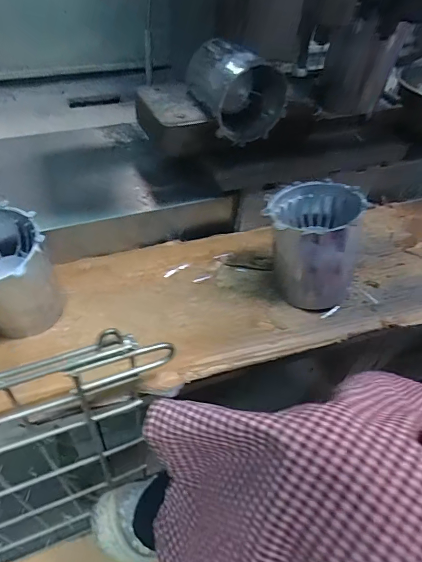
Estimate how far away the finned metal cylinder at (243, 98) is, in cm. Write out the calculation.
Opposite edges: (191, 57), (283, 116)
Real size ≈ 14.2 cm
Apparent size = sqrt((283 - 191)^2 + (116 - 57)^2) = 109 px
Focal length ≈ 390 px
Distance = focal length * real size / apparent size = 390 * 14.2 / 109 = 50.8 cm
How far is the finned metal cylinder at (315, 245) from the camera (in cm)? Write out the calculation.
Opposite edges: (315, 181), (315, 310)
Real size ≈ 14.6 cm
Apparent size = 310 - 181 = 129 px
Distance = focal length * real size / apparent size = 390 * 14.6 / 129 = 44.1 cm
